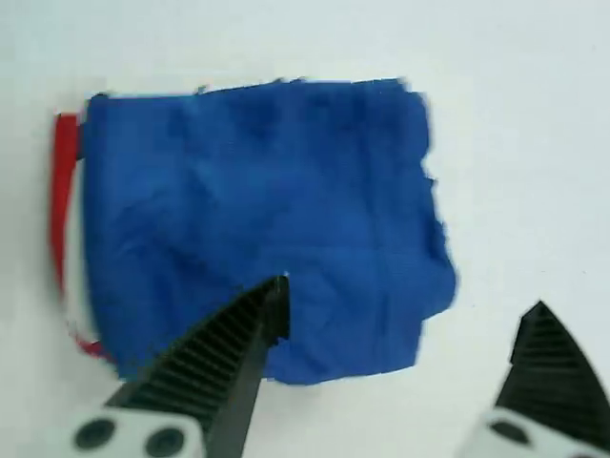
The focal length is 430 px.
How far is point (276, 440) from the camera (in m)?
0.27
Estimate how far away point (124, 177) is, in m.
0.23
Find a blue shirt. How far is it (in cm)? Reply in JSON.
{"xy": [256, 219], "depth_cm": 23.0}
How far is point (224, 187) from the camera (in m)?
0.23
